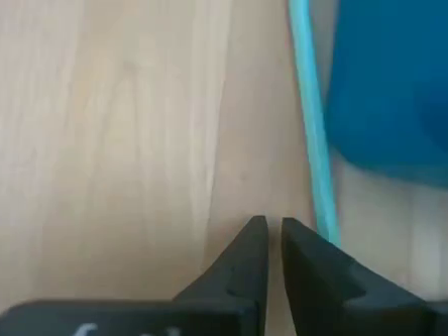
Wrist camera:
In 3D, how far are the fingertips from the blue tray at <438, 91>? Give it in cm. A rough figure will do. 6 cm
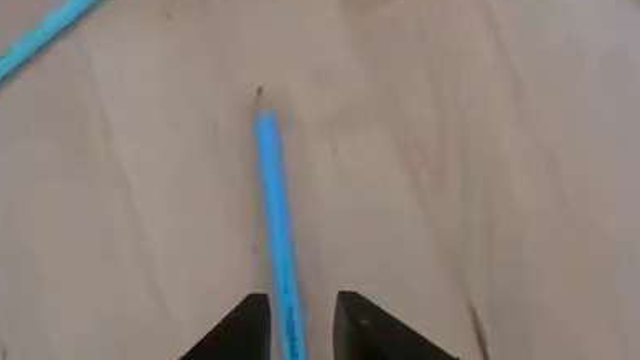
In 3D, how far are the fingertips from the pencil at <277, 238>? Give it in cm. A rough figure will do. 8 cm
